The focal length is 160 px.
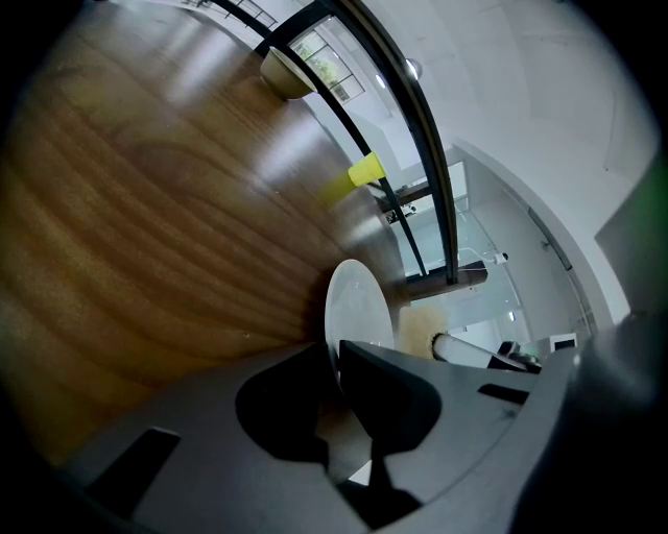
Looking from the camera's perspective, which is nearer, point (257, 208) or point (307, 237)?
point (257, 208)

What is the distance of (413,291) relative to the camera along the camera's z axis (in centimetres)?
139.6

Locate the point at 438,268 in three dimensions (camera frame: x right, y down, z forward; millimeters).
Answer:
(816, 27, 1088)

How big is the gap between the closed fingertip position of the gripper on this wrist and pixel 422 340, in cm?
7.9

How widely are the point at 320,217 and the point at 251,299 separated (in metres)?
0.121

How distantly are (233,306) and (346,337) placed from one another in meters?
0.106

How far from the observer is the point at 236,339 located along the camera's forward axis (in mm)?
70

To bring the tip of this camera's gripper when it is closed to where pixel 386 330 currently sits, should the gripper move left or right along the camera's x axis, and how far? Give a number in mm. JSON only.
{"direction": "right", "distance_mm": 65}

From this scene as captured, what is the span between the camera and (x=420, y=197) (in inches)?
80.69

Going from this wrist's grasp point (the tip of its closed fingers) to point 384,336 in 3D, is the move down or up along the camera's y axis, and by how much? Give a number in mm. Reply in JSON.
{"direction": "down", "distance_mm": 41}

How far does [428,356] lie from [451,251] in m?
0.975

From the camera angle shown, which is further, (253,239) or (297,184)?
(297,184)

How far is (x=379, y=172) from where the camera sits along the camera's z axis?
1.031 ft

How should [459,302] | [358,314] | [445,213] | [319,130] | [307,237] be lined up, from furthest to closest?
[459,302], [445,213], [319,130], [358,314], [307,237]

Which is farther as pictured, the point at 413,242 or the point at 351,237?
the point at 413,242

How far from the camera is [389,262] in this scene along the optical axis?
1.322 feet

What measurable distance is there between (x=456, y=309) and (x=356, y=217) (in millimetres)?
3468

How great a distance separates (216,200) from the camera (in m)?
0.079

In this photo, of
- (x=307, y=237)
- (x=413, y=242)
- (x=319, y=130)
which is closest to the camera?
(x=307, y=237)

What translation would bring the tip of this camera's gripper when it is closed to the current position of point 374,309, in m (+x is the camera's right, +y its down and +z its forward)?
(0.045, 0.004, 0.088)

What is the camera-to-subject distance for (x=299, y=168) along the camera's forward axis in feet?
0.547

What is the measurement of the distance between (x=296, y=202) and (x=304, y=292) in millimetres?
86

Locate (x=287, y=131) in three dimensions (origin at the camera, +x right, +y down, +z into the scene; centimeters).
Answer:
(-6.1, -18.0, 17.2)

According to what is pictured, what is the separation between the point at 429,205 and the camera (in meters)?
3.466

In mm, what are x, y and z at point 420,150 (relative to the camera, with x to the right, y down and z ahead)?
(308, -406, 447)

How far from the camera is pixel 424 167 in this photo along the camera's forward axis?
502 millimetres

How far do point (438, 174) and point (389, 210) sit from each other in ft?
6.308
